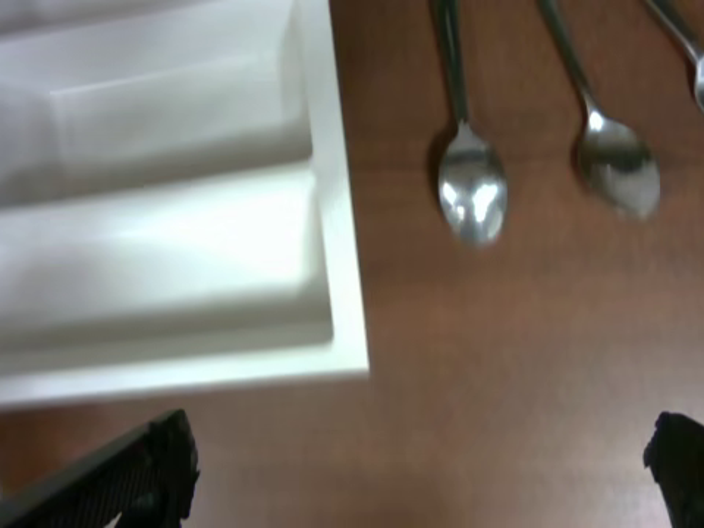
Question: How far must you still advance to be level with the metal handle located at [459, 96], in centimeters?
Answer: That'd be 24.2 centimeters.

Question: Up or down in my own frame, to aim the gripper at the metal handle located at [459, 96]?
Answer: You'd move up.

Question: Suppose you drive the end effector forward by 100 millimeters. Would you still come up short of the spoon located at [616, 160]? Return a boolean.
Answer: True

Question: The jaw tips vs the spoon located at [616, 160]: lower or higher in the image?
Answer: The jaw tips are lower in the image.

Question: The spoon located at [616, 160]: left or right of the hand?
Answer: Right, as far as I can tell.

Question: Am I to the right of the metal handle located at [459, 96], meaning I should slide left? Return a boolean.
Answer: False

